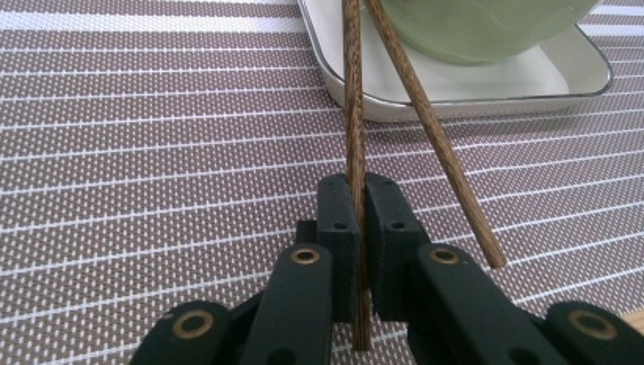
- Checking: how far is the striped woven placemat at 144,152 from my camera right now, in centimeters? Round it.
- 12 cm
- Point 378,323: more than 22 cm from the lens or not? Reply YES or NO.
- NO
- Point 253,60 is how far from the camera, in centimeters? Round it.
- 15 cm
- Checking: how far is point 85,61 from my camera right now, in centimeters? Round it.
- 13 cm
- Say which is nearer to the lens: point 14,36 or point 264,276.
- point 264,276
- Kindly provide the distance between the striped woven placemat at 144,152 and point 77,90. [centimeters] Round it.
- 4 cm
